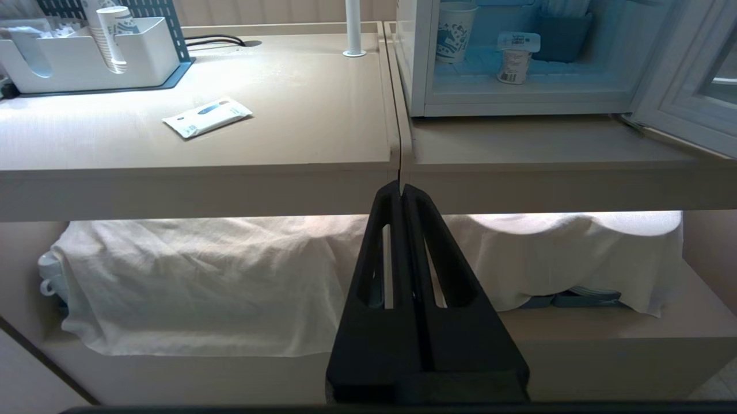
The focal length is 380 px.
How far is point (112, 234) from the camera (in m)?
0.864
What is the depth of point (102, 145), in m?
0.579
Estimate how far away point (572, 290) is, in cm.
90.3
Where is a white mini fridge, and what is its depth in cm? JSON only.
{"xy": [651, 66], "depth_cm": 53.7}
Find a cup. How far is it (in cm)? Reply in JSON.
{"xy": [116, 18], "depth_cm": 68.7}
